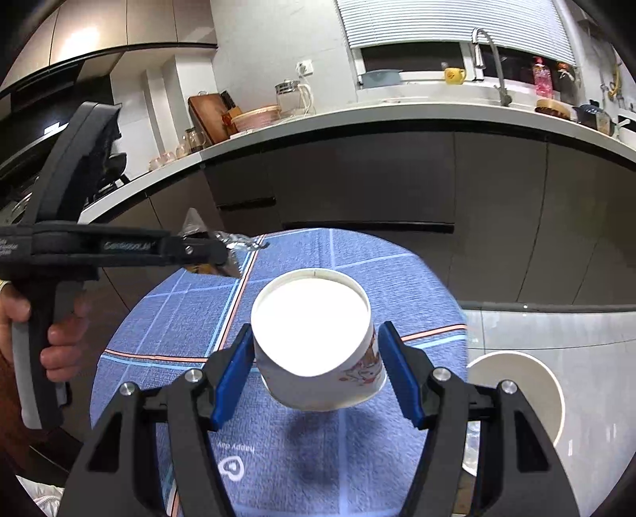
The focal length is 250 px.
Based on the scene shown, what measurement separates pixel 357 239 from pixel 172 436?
1.353ft

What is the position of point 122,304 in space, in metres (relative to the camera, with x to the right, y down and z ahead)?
(-0.738, 0.150, 0.686)

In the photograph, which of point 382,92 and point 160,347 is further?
point 382,92

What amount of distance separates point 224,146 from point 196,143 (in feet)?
1.583

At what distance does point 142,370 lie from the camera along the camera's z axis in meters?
0.257

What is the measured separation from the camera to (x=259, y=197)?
3.236 ft

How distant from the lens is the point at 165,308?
0.373m

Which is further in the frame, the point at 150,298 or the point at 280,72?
the point at 280,72

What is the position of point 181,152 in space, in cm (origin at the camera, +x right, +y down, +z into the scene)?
(-83.5, -67.2, 118.9)

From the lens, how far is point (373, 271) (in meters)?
0.347

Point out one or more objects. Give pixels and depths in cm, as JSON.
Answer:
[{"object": "paper cup", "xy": [318, 342], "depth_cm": 9.6}, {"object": "blue checked tablecloth", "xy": [358, 438], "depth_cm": 16.2}]

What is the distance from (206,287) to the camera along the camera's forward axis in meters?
0.406

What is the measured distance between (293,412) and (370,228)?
0.764 metres

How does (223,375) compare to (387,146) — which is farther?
(387,146)

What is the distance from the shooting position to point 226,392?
0.075 m

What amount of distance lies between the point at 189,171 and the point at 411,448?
118.4 centimetres

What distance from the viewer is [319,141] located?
75.0cm

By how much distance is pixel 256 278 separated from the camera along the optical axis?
0.395 metres
